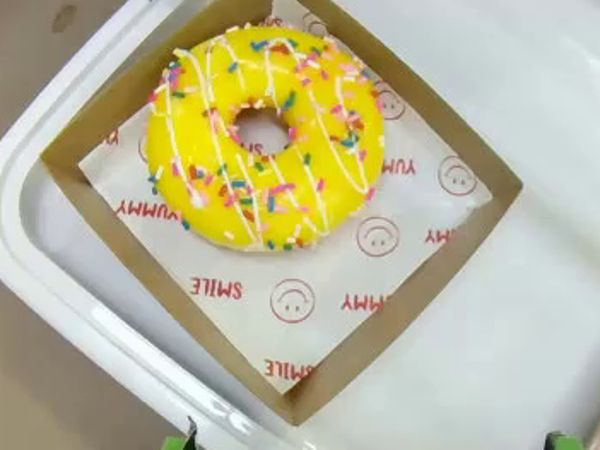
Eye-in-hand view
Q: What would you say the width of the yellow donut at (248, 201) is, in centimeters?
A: It measures about 8.9 centimeters.
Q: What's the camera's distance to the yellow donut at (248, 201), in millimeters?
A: The camera is 216 millimeters from the yellow donut at (248, 201).
